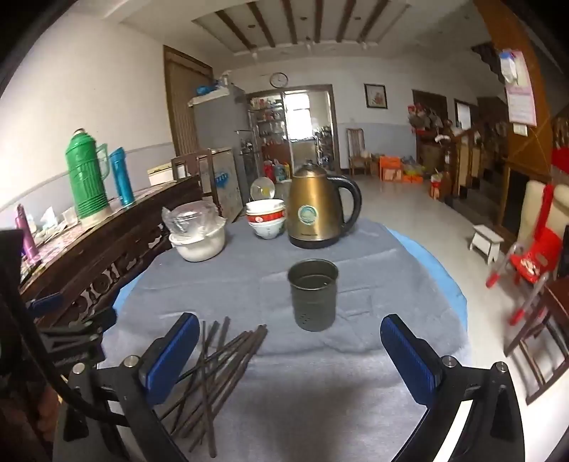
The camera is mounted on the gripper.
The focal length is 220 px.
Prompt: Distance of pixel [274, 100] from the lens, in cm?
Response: That's 383.6 cm.

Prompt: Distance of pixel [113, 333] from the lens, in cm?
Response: That's 34.9 cm.

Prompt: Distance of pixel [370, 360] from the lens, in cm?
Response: That's 27.6 cm.

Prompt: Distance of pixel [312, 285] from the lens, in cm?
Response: That's 35.1 cm.

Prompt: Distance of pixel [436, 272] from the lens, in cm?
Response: That's 42.0 cm.

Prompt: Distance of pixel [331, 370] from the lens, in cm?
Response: That's 27.3 cm.

